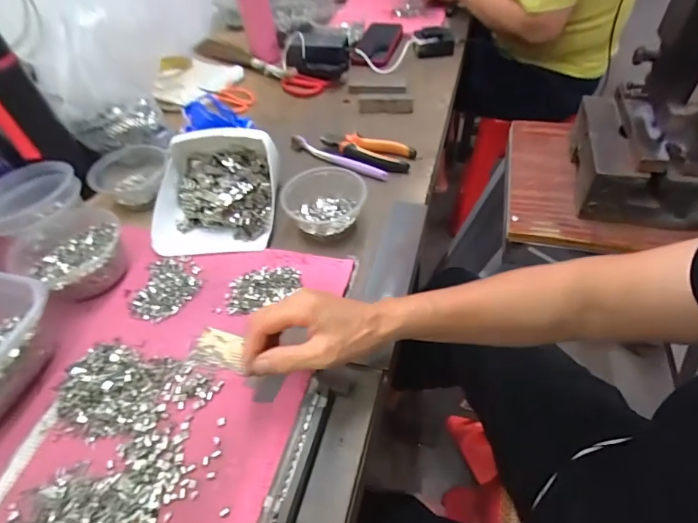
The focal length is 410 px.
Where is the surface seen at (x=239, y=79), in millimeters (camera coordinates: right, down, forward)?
(-223, -374, 853)

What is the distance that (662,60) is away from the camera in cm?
48.7

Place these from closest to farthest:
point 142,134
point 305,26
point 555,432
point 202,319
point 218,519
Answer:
point 218,519 → point 202,319 → point 555,432 → point 142,134 → point 305,26

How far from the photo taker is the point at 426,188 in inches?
23.26

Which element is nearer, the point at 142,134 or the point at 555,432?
the point at 555,432

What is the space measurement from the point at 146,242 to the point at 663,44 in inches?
27.24

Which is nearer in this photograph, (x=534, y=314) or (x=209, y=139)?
(x=534, y=314)

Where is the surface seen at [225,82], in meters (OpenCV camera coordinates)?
(-0.252, -0.369, 0.856)

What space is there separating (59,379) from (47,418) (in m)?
0.04

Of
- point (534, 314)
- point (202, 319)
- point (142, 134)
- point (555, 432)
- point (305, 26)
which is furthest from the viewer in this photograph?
point (305, 26)

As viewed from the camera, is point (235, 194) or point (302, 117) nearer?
point (235, 194)

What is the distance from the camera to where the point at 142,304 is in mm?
471

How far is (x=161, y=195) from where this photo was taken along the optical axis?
1.846ft

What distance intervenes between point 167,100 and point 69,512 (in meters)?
0.66

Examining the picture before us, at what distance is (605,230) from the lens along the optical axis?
547mm

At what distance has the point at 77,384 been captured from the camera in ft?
1.34

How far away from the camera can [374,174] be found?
60.9 centimetres

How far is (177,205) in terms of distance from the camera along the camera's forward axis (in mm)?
561

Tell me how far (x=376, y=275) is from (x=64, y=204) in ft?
1.42

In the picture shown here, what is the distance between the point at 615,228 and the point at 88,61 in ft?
2.55

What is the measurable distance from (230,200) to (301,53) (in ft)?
1.52

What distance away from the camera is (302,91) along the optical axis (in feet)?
2.64

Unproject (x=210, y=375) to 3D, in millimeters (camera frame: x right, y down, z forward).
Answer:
(-136, 112, 412)
